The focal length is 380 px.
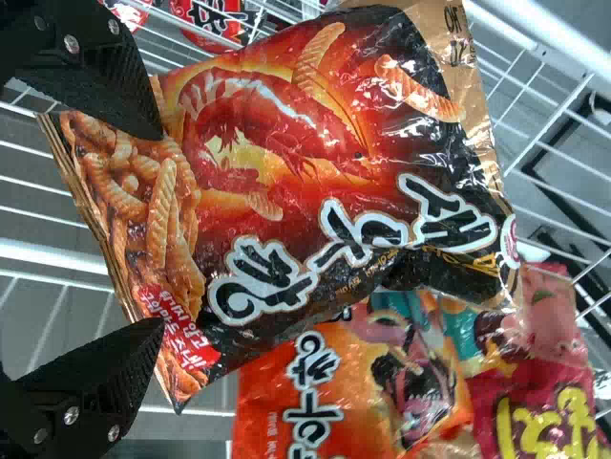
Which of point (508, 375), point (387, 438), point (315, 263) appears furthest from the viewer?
point (508, 375)

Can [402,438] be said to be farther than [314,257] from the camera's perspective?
Yes

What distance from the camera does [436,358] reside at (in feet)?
0.728

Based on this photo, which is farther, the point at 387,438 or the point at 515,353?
the point at 515,353

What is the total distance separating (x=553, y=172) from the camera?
54.37 inches

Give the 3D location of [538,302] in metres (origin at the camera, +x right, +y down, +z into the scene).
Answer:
(0.178, 0.059, 0.290)

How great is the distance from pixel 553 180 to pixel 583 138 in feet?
0.563

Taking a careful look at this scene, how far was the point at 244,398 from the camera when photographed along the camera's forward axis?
0.705 ft

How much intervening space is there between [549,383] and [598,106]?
131.5 centimetres

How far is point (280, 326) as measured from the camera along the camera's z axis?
0.465 ft

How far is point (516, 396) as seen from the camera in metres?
0.249

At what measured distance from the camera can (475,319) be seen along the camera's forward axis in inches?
11.05

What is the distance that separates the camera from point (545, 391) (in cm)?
24.7

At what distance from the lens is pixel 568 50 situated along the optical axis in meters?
0.209

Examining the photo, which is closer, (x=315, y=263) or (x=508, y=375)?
(x=315, y=263)

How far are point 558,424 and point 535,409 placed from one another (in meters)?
0.015

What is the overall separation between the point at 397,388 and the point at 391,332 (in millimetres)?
30

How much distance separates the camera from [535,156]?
1.368 metres

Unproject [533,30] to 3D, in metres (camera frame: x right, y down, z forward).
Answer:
(0.120, -0.106, 0.200)

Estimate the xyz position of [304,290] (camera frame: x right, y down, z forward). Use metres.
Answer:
(-0.002, 0.024, 0.141)

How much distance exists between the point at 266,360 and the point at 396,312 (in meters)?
0.083

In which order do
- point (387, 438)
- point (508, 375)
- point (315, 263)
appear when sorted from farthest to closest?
point (508, 375)
point (387, 438)
point (315, 263)
